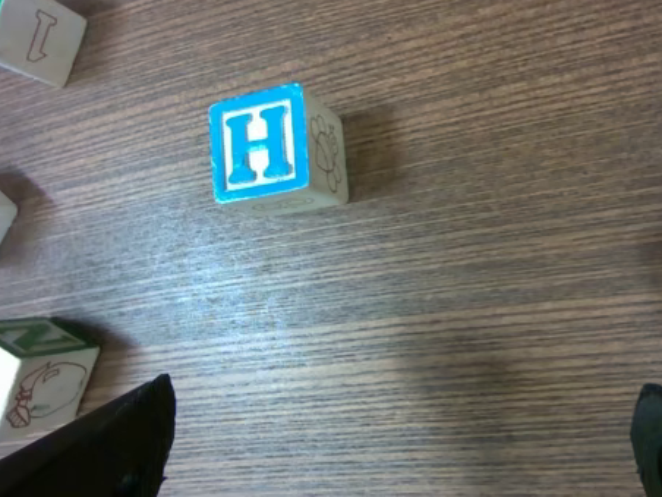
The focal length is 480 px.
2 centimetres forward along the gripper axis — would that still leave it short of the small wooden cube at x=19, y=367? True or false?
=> true
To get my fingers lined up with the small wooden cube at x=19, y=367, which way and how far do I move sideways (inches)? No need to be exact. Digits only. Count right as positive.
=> -5
